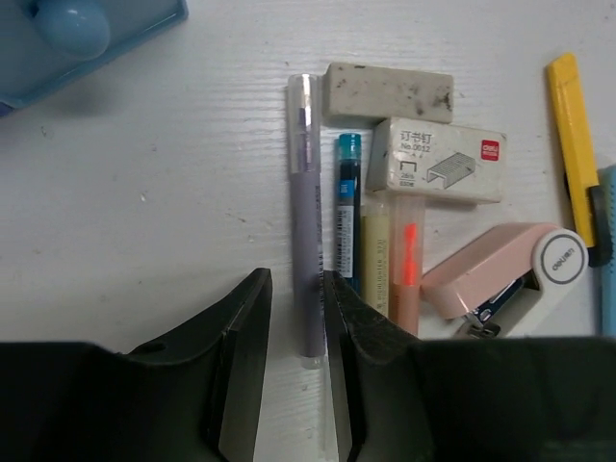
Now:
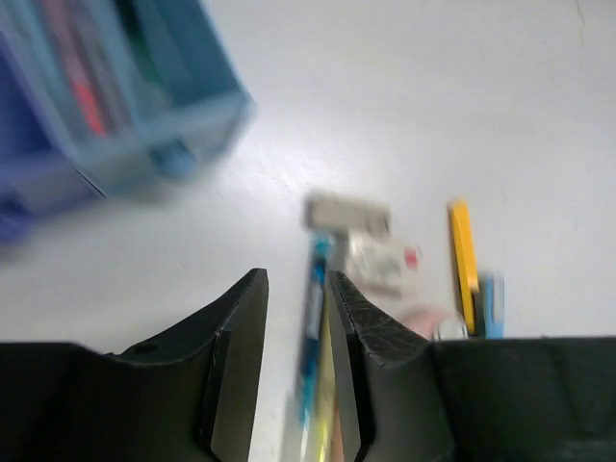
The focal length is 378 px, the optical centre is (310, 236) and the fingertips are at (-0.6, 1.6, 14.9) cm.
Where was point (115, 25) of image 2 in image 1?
out of view
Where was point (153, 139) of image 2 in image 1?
out of view
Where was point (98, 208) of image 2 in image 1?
[7, 126]
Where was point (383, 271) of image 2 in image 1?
[446, 173]
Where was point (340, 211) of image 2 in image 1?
[372, 90]
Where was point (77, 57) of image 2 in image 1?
out of view
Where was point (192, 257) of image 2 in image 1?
[157, 183]
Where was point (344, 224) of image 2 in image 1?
[379, 108]
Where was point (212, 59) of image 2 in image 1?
out of view
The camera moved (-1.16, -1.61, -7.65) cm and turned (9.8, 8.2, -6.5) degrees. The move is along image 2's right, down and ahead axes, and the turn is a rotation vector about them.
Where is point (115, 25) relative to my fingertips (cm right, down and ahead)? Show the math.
In image 1: out of view, so can't triangulate
Depth by eye ~ 20.4 cm
Right of the camera ~ -10.7 cm
Down from the camera ~ -11.6 cm
From the fingertips = (right, down, depth) - fingertips = (-10.7, -11.6, 20.4) - (-0.6, 1.6, 14.9) = (-10.1, -13.2, 5.5) cm
Would closing now pinch that exact spot? no
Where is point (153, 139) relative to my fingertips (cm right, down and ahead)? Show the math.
In image 1: out of view, so can't triangulate
Depth by eye ~ 14.2 cm
Right of the camera = (x - centre x) * depth / focal length = (153 - 310) * 14.2 / 378 = -5.9 cm
Down from the camera = (y - centre y) * depth / focal length = (139 - 236) * 14.2 / 378 = -3.6 cm
From the fingertips = (right, down, depth) - fingertips = (-5.9, -3.6, 14.2) - (-0.6, 1.6, 14.9) = (-5.3, -5.2, -0.7) cm
Would closing now pinch that exact spot? no
